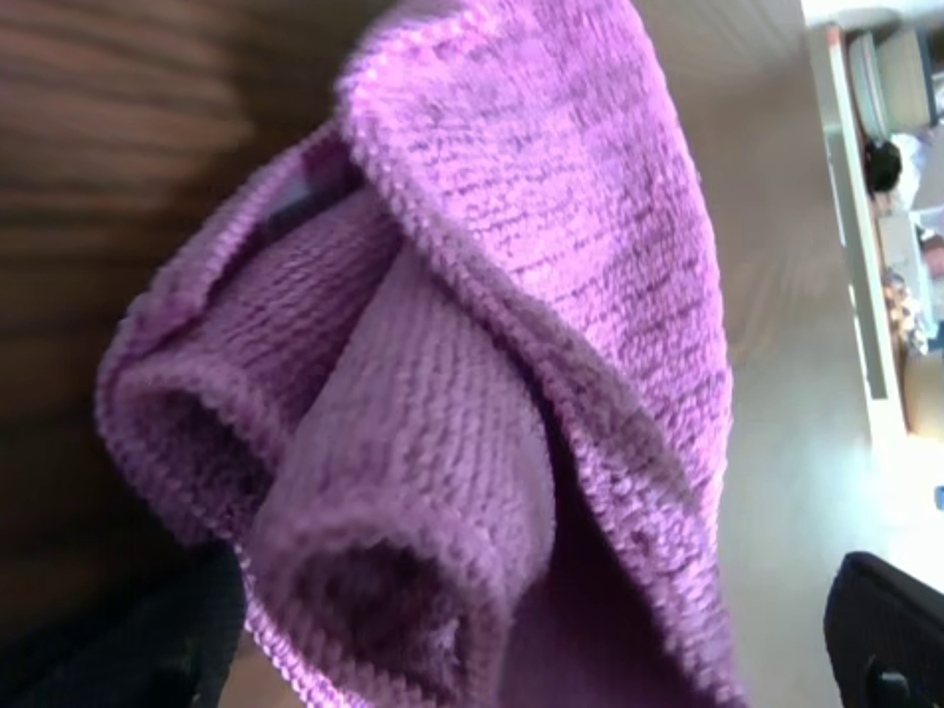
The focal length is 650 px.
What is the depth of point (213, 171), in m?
0.11
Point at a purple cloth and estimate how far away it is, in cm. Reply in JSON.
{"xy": [415, 391], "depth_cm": 7.1}
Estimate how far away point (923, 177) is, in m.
1.09
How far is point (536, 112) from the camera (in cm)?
12.3
